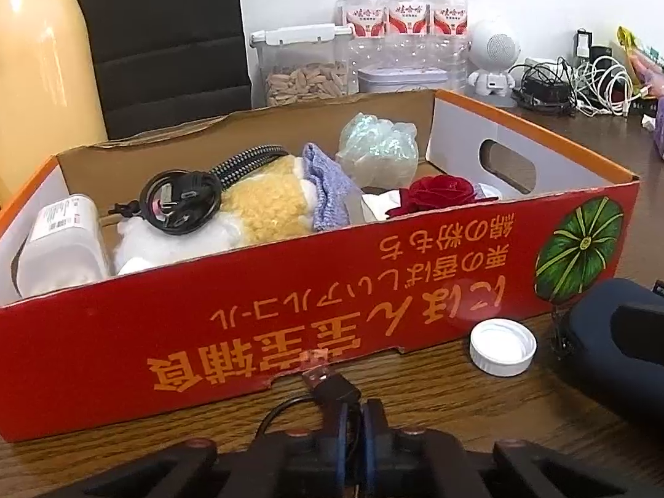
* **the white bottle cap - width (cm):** 3.0
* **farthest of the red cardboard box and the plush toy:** plush toy
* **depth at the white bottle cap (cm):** 19.5
